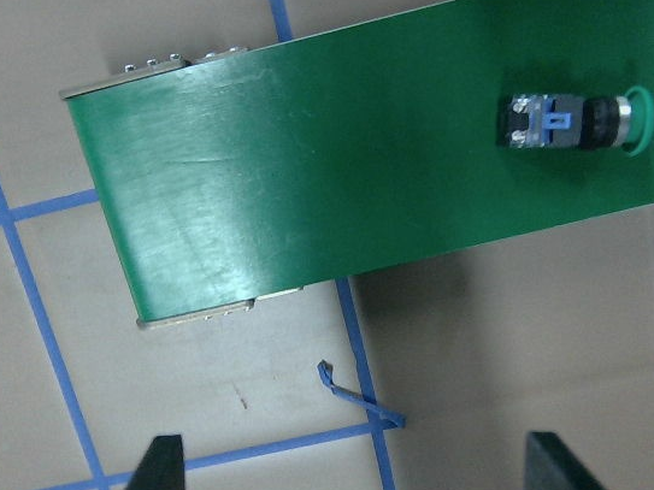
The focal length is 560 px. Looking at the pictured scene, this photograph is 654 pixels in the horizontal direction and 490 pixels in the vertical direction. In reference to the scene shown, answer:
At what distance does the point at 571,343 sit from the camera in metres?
0.454

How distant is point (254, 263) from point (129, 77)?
0.448ft

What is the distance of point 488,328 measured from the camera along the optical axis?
0.450 metres

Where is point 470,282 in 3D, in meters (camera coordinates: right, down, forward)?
(0.113, 0.029, 0.441)

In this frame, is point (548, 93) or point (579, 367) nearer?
point (548, 93)

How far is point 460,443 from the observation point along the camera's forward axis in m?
0.474

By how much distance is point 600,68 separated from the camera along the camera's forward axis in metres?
0.335

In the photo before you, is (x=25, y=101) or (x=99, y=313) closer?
(x=25, y=101)

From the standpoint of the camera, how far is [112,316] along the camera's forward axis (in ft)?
1.456

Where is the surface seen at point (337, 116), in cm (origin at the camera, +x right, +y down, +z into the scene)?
(0.7, -7.9, 33.9)

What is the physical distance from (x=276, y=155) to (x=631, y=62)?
0.724 ft

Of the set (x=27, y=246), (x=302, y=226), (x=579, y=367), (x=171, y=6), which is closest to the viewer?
(x=302, y=226)

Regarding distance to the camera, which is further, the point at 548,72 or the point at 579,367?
the point at 579,367

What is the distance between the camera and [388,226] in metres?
0.355

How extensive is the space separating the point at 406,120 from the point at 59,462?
405mm

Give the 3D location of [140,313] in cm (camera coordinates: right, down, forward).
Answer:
(-12.4, 4.6, 36.9)

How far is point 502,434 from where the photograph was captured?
1.550 ft

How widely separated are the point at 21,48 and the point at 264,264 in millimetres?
240

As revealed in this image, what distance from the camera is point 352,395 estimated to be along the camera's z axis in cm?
46.1

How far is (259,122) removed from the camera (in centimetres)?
34.0

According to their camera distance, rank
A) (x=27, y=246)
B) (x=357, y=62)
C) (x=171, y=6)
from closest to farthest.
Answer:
(x=357, y=62), (x=171, y=6), (x=27, y=246)

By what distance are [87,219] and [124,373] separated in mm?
130
